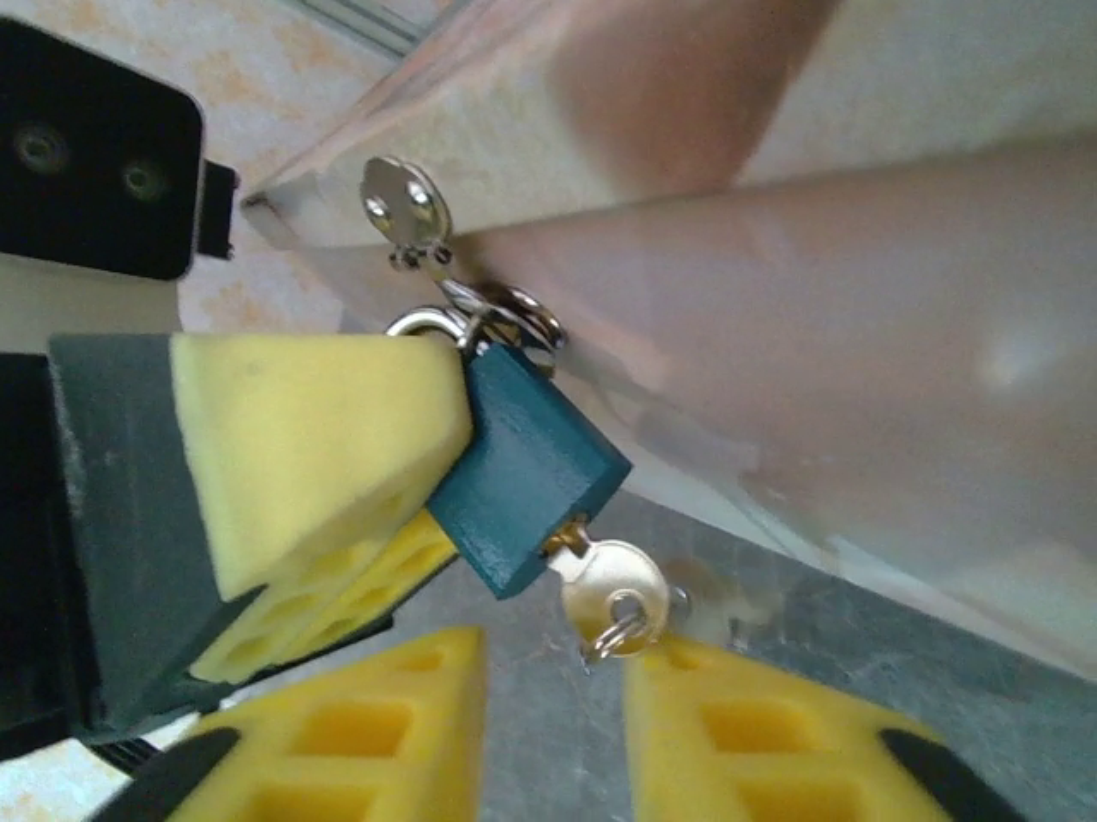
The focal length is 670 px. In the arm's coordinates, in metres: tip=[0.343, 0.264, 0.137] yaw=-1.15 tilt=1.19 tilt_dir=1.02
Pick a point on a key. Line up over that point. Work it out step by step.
Key: at (609, 591)
Spot straight below the gripper: (971, 673)
Offset right in the picture ≈ 0.015 m (as if seen from straight overhead; perspective puts the point's pixel left of the landing spot)
Offset up in the picture ≈ 0.006 m
Picture right, in the arm's axes = (cos(yaw), sin(yaw)) = (cos(-1.15), sin(-1.15)) = (0.408, -0.913)
Picture up, in the arm's axes = (-sin(yaw), cos(yaw)) = (0.913, 0.408)
Move = offset right × picture right + offset up × picture up = 0.015 × (0.408, -0.913) + 0.006 × (0.913, 0.408) = (0.012, -0.011) m
New position = tip + move = (0.343, 0.264) + (0.012, -0.011) = (0.355, 0.253) m
Distance to move = √(0.012² + (-0.011)²) = 0.016 m
Already lined up (within 0.02 m)? 0.016 < 0.02, so yes
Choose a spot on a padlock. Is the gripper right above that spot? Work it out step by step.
Padlock: at (523, 459)
Spot straight below the gripper: (971, 673)
Offset right in the picture ≈ 0.013 m (as if seen from straight overhead; perspective puts the point's pixel left of the landing spot)
Offset up in the picture ≈ 0.022 m
Picture right, in the arm's axes = (cos(yaw), sin(yaw)) = (cos(-1.15), sin(-1.15)) = (0.408, -0.913)
Picture up, in the arm's axes = (-sin(yaw), cos(yaw)) = (0.913, 0.408)
Move = offset right × picture right + offset up × picture up = 0.013 × (0.408, -0.913) + 0.022 × (0.913, 0.408) = (0.025, -0.003) m
New position = tip + move = (0.343, 0.264) + (0.025, -0.003) = (0.368, 0.261) m
Distance to move = √(0.025² + (-0.003)²) = 0.025 m
Lined up (within 0.02 m)? 0.025 ≥ 0.02, so no
